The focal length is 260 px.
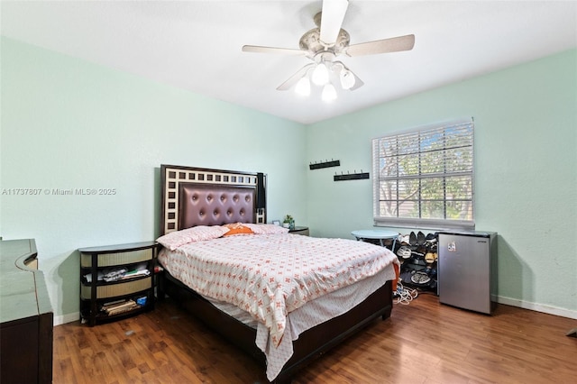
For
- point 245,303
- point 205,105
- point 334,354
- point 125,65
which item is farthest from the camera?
point 205,105

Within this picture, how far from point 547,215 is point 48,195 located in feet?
16.7

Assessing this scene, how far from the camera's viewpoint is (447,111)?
3383 millimetres

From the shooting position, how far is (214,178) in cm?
366

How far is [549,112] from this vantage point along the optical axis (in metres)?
2.70

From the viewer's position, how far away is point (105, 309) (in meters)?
2.54

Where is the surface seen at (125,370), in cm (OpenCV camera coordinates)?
(-115, 127, 181)

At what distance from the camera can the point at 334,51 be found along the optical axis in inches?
86.2

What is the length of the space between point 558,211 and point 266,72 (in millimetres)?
3474

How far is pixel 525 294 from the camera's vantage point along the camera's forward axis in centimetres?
281

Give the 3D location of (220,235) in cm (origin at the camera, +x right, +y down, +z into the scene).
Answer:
(-85, 54, 317)

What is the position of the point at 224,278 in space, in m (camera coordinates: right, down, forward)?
(-0.49, 0.67, 1.97)

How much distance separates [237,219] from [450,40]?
3244 mm

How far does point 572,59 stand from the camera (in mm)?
2578

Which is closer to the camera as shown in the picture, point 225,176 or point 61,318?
point 61,318

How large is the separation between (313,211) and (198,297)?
3010 millimetres

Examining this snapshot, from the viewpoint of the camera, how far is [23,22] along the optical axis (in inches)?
84.5

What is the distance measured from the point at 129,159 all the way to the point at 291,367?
2.77 metres

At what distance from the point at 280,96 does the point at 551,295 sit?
12.9 ft

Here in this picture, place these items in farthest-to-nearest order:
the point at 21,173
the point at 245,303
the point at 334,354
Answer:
the point at 21,173, the point at 334,354, the point at 245,303

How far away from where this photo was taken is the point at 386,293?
2604 mm

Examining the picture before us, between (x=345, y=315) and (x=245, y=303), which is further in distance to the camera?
(x=345, y=315)

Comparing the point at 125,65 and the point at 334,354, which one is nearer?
the point at 334,354
